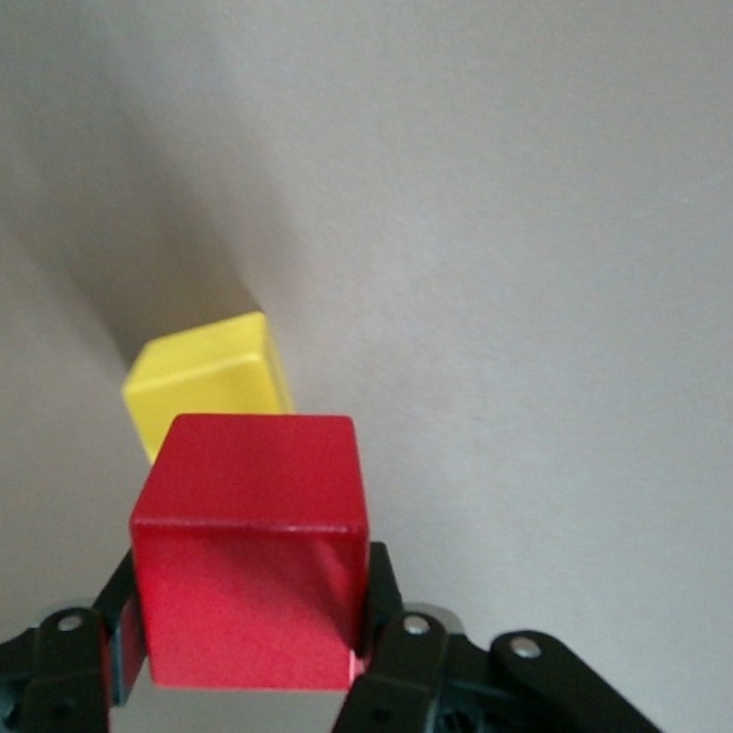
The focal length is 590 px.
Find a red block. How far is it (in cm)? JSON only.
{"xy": [249, 526], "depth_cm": 11.9}
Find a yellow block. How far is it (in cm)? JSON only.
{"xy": [219, 367], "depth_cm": 18.5}
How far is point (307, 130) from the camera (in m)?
0.208
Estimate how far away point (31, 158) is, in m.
0.210
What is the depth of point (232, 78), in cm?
20.2
